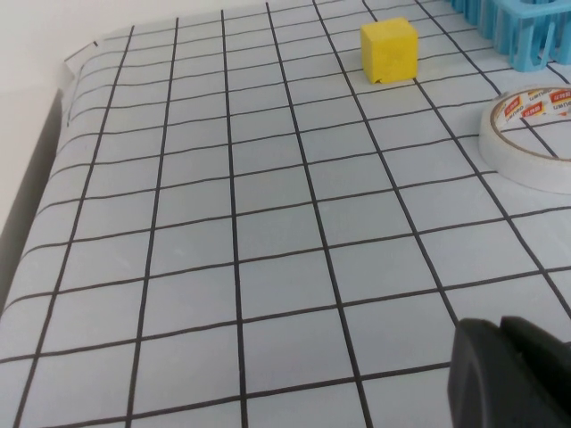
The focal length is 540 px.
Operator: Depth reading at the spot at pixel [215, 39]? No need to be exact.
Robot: about 564 millimetres
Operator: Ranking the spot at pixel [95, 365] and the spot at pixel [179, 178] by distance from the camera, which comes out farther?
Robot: the spot at pixel [179, 178]
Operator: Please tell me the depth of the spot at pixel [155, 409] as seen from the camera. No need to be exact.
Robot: about 236 millimetres
